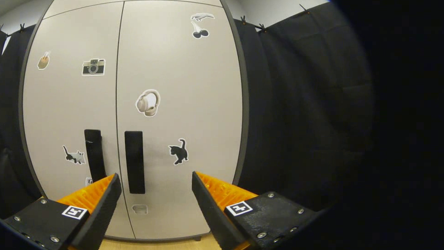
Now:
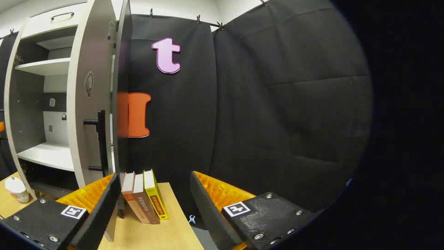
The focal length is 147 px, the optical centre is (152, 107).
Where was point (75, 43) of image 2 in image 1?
moved
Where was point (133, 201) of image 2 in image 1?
hidden
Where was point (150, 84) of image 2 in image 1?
hidden
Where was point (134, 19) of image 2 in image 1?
hidden
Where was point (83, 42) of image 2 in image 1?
moved
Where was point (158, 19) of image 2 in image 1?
hidden
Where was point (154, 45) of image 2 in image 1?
hidden
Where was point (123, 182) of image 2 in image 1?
hidden
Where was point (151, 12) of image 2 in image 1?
hidden
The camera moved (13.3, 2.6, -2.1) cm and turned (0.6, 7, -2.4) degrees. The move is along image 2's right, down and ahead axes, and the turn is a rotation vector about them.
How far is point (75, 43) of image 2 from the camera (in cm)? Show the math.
In image 1: it moved, so can't triangulate
Estimated depth ≈ 8.2 cm
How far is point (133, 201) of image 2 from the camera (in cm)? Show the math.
In image 1: hidden, so can't triangulate
Estimated depth ≈ 19.7 cm
